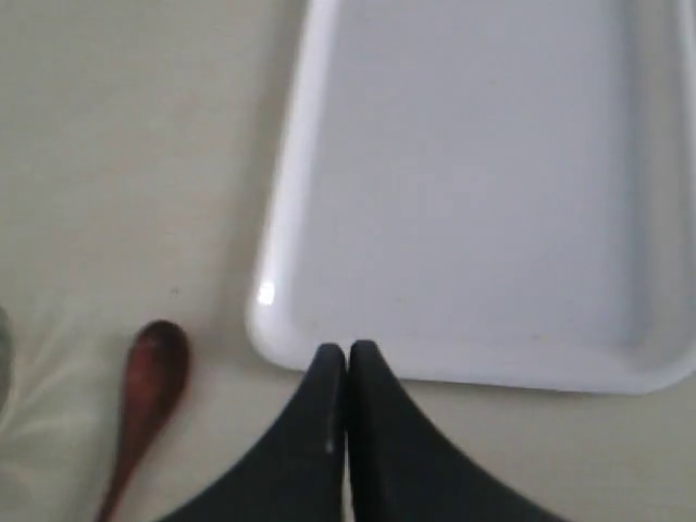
If the robot picked up the spoon at pixel (156, 380), it would carry it to the white tray at pixel (480, 214) by moving it to the right in the frame.
Along the image's vertical axis, the white tray at pixel (480, 214) is displaced from the spoon at pixel (156, 380) in this direction: up.
